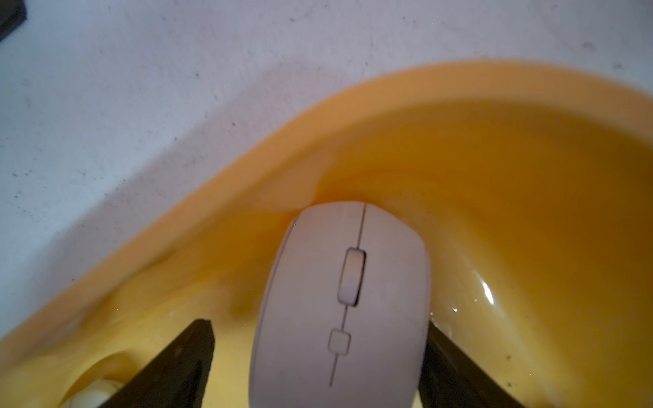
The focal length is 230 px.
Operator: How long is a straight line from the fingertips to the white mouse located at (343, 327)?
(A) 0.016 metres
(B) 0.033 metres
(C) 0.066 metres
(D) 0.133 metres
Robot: B
